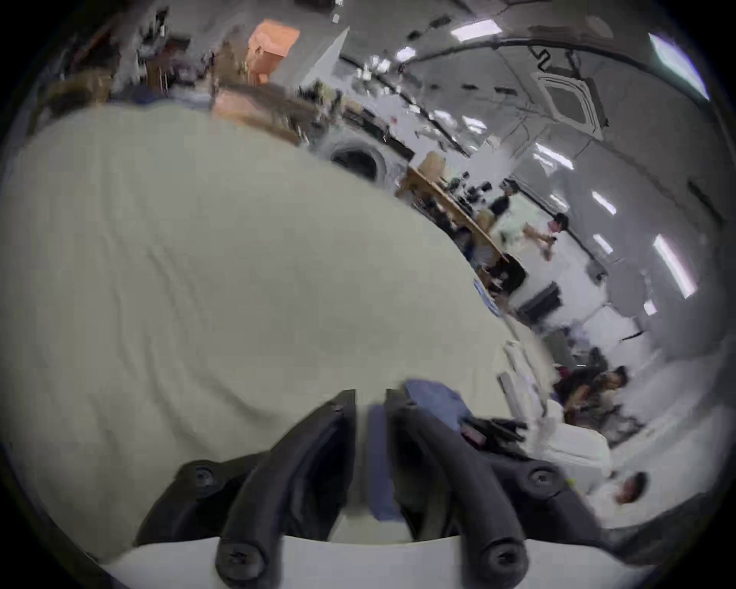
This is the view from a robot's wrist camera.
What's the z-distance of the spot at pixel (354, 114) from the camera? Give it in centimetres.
roughly 99.1 cm

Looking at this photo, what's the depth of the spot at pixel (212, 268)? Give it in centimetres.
roughly 19.6 cm

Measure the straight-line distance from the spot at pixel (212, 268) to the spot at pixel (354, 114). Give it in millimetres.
roughly 1304 mm

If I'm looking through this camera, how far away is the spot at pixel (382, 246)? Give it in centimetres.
roughly 51.3 cm

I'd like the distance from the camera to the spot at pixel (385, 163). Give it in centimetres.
roughly 126.8 cm

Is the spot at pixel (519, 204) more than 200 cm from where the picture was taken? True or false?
true

